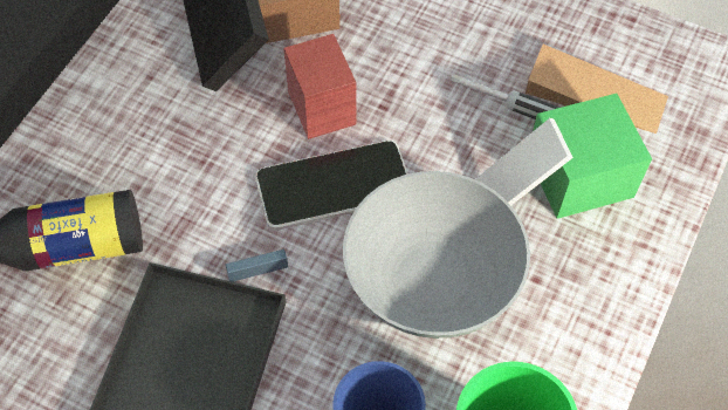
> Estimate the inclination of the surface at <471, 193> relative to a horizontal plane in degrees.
70
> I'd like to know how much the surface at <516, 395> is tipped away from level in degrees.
90
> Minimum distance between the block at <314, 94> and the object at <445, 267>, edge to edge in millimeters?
110
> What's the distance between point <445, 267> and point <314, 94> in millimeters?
211
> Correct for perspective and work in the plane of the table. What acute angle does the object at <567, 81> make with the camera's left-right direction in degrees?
22
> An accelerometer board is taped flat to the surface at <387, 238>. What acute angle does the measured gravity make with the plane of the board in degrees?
49
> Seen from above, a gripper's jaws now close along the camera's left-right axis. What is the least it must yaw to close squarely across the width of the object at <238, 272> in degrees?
73
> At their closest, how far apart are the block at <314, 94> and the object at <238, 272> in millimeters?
141
